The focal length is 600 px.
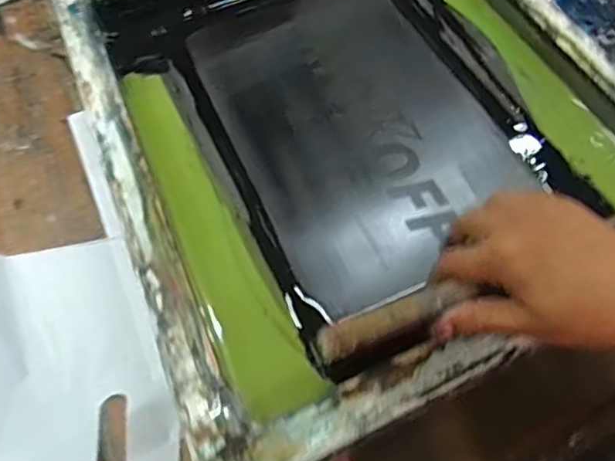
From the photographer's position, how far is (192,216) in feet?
1.811

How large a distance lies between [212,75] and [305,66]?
9.7cm

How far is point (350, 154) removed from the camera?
1.857 feet

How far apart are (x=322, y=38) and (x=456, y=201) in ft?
0.839

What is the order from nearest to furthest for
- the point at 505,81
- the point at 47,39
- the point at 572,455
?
the point at 572,455 → the point at 505,81 → the point at 47,39

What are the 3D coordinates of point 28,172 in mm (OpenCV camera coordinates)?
(-267, -59, 643)

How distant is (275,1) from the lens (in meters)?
0.709

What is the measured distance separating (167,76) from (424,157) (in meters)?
0.287

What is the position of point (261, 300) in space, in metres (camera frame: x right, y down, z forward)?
(-0.034, 0.055, 0.501)

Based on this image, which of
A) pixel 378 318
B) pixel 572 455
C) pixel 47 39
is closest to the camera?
pixel 378 318

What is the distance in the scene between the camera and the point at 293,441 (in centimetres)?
40.2

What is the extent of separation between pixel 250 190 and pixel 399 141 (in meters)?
0.144

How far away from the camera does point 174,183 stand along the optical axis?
576mm

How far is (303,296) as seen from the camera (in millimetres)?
498

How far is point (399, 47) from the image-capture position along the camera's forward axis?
630 millimetres

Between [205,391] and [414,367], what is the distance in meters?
0.141

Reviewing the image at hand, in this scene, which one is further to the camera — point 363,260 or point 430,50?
point 430,50

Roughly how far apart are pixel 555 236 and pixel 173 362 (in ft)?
0.888

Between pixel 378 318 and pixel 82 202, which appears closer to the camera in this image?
pixel 378 318

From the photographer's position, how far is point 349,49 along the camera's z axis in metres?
0.640

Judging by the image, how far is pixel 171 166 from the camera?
58.9 centimetres

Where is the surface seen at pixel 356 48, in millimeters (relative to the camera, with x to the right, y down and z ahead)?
(54, -196, 638)

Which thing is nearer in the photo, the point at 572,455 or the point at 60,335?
the point at 572,455
